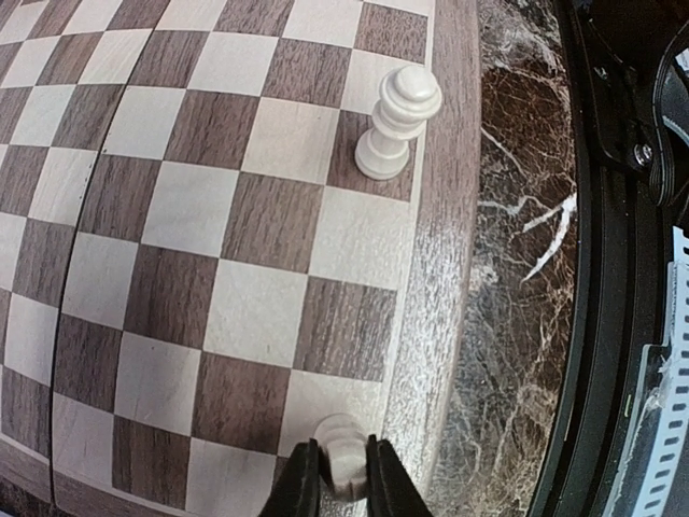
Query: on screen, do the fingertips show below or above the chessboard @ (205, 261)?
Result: In the shot, the fingertips are below the chessboard @ (205, 261).
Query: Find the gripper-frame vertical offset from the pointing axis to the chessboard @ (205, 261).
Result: It's 4.0 centimeters up.
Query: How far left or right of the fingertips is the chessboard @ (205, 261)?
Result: It's 4.5 centimeters to the left.
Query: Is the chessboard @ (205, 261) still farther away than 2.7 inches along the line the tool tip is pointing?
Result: No
